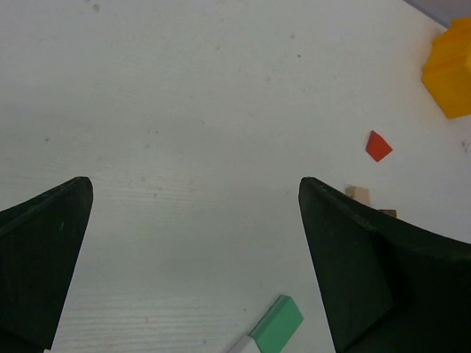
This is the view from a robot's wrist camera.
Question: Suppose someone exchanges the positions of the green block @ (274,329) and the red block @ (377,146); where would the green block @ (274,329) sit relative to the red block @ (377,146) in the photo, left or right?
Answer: right

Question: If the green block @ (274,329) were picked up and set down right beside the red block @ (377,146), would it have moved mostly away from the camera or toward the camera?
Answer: away from the camera

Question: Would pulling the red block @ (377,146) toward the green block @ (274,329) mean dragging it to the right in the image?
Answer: no

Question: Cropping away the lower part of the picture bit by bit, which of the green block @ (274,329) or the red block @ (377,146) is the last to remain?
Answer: the red block

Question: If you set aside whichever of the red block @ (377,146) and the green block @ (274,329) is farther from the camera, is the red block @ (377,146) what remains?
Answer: no

